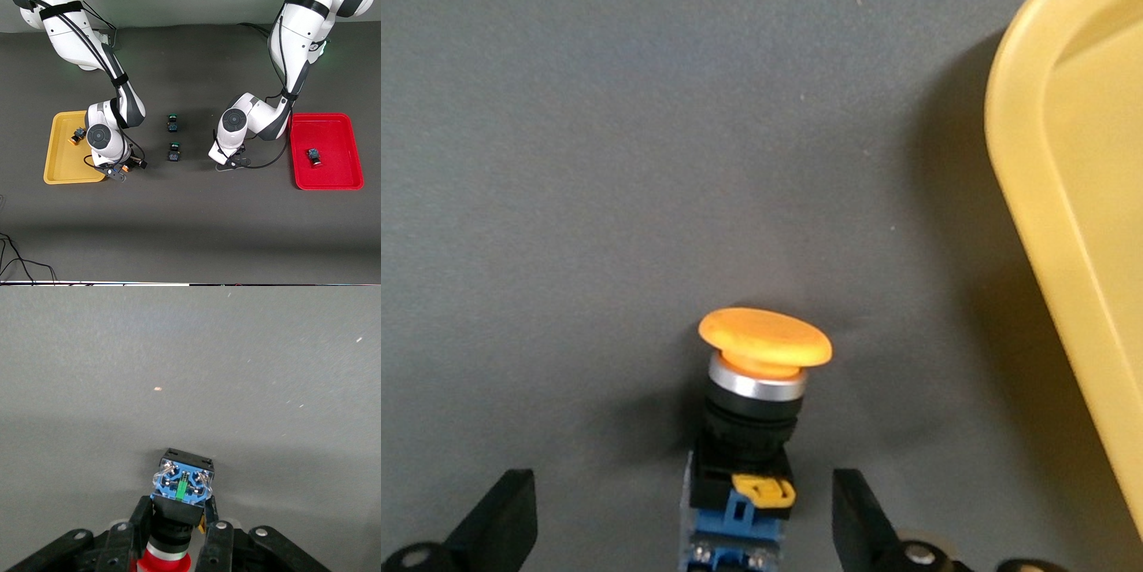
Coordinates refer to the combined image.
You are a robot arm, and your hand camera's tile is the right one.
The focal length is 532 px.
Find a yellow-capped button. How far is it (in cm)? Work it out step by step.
Pixel: (765, 338)
Endpoints: (697, 329), (831, 359)
Span in pixels = sqrt((831 - 697)^2 + (359 - 329)^2) = 137 px
Real span: about 3.9 cm
Distance = focal length * real span / span in pixels = 532 * 3.9 / 137 = 15.1 cm
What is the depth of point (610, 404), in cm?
18.0
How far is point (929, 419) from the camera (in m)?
0.18
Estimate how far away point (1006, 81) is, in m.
0.13
